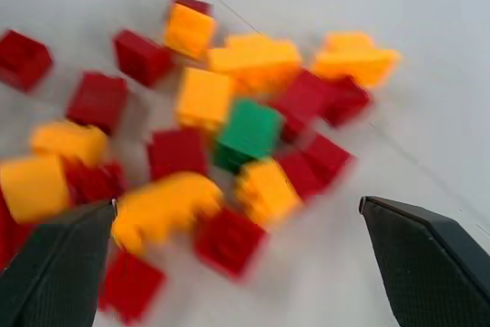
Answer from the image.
The estimated width of the green block is 3.0 centimetres.
The real-world length of the green block comes to approximately 4.3 centimetres.
